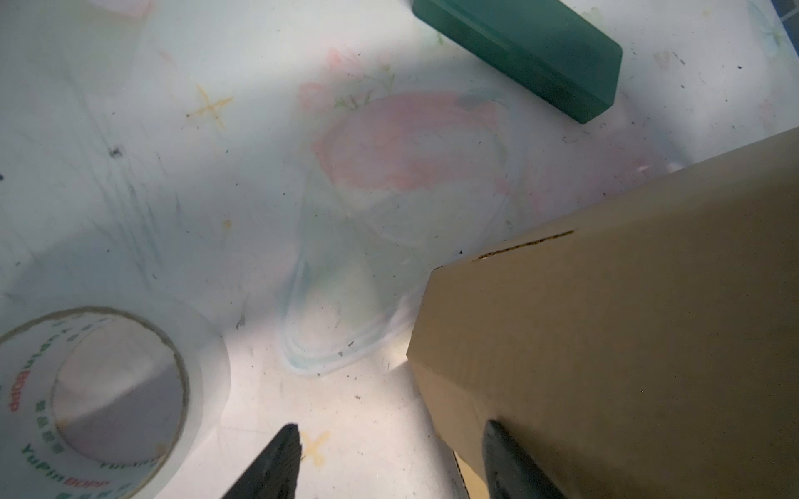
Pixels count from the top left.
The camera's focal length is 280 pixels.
Prompt: From fingertips to the dark green block, what's the distance?
[A] 8.6 in
[B] 12.1 in
Response: [B] 12.1 in

